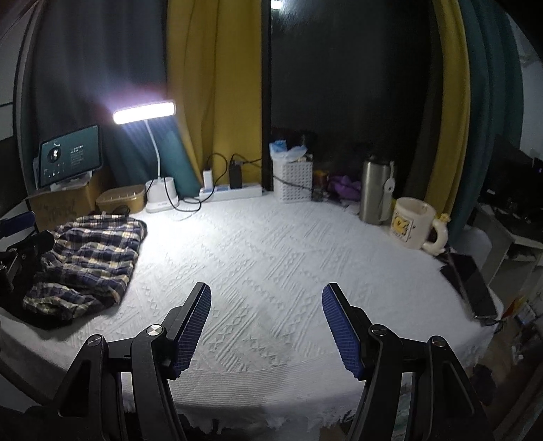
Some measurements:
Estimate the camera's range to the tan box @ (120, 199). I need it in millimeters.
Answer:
510 millimeters
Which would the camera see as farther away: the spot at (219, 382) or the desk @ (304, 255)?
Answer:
The desk @ (304, 255)
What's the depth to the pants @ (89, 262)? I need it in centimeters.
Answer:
29.9 centimeters
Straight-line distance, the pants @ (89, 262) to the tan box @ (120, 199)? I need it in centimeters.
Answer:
26.8 centimeters
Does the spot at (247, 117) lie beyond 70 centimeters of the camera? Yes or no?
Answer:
No
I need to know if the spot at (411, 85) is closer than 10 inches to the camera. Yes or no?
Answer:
No
